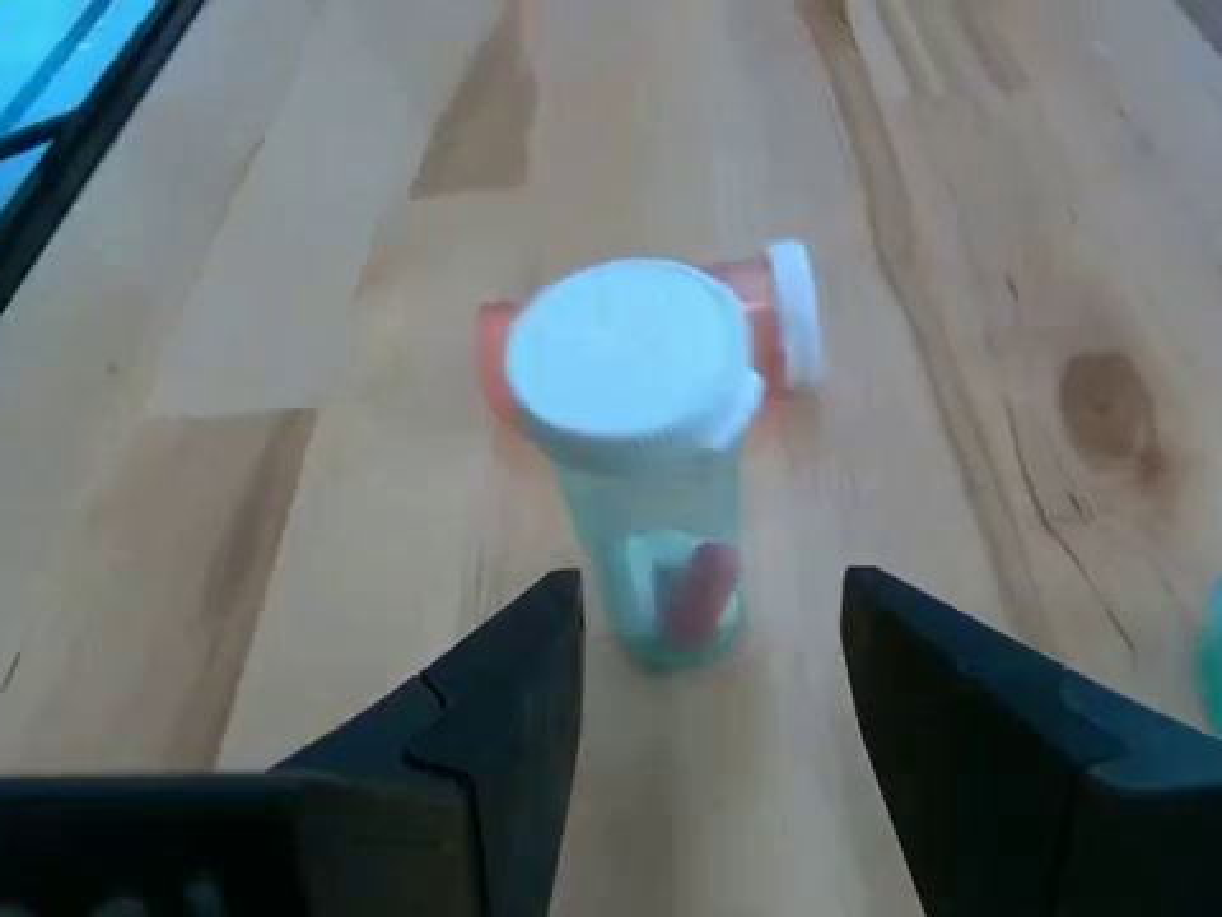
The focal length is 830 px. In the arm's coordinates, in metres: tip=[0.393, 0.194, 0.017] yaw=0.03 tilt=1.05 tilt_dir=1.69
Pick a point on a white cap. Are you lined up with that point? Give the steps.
White cap: pixel (630, 352)
Where the gripper would land, going straight down: (726, 601)
Error right in the picture ≈ -0.007 m
Error up in the picture ≈ 0.009 m
Picture right, in the arm's axes = (cos(yaw), sin(yaw)) = (cos(0.03), sin(0.03)) = (1.000, 0.030)
Picture up, in the arm's axes = (-sin(yaw), cos(yaw)) = (-0.030, 1.000)
Move = error right × picture right + error up × picture up = -0.007 × (1.000, 0.030) + 0.009 × (-0.030, 1.000) = (-0.007, 0.009) m
New position = tip + move = (0.393, 0.194) + (-0.007, 0.009) = (0.386, 0.203) m
Length of the move = √((-0.007)² + 0.009²) = 0.011 m
Lined up (within 0.02 m)? 0.011 < 0.02, so yes
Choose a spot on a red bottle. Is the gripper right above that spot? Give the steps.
Red bottle: pixel (767, 319)
Where the gripper would land, going straight down: (726, 601)
Error right in the picture ≈ 0.010 m
Error up in the picture ≈ 0.057 m
Picture right, in the arm's axes = (cos(yaw), sin(yaw)) = (cos(0.03), sin(0.03)) = (1.000, 0.030)
Picture up, in the arm's axes = (-sin(yaw), cos(yaw)) = (-0.030, 1.000)
Move = error right × picture right + error up × picture up = 0.010 × (1.000, 0.030) + 0.057 × (-0.030, 1.000) = (0.008, 0.057) m
New position = tip + move = (0.393, 0.194) + (0.008, 0.057) = (0.401, 0.251) m
Length of the move = √(0.008² + 0.057²) = 0.058 m
Lined up (within 0.02 m)? 0.058 ≥ 0.02, so no
